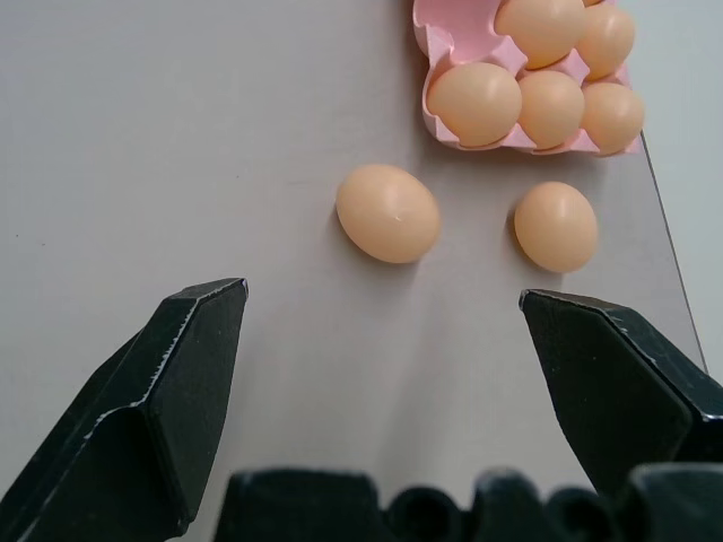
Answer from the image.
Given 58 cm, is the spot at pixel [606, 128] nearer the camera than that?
Yes.
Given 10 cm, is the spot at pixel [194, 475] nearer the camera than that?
Yes.
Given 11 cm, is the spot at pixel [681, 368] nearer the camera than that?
Yes.
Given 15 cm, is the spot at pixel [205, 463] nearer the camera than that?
Yes.
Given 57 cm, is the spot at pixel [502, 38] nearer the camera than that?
Yes.
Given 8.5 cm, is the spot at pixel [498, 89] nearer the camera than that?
No.
